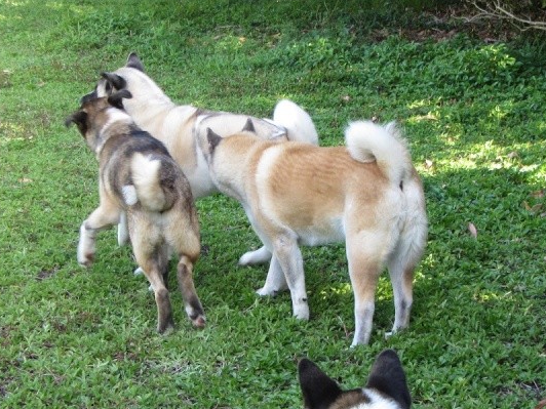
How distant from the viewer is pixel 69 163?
8408mm

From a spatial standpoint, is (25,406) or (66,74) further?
(66,74)

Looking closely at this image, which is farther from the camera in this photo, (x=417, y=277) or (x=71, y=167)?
(x=71, y=167)

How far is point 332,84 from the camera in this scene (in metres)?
10.9

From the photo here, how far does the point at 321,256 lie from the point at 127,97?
2188mm

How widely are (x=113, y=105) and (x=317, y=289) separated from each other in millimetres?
2320

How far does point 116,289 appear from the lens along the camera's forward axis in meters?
5.83

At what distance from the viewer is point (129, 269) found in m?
6.20

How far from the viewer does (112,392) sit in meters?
4.50

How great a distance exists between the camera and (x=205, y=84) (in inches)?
436

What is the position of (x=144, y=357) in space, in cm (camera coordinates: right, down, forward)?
(-83, 99, 490)

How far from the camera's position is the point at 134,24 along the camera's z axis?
13.7 metres

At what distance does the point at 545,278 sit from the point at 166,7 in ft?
34.8

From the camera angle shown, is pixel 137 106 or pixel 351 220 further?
pixel 137 106

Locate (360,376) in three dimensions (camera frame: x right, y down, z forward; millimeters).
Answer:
(539, 1061, 4706)

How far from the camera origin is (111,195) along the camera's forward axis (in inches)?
223

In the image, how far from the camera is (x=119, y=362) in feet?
15.8

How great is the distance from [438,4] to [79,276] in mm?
9270

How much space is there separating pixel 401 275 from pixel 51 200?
3.85 metres

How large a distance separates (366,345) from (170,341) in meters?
1.30

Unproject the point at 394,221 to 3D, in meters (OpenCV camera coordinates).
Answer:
(0.75, 0.11, 4.76)

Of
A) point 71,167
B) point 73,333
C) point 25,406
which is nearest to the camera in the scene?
point 25,406

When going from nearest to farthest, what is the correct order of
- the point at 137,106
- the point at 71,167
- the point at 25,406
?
the point at 25,406 < the point at 137,106 < the point at 71,167
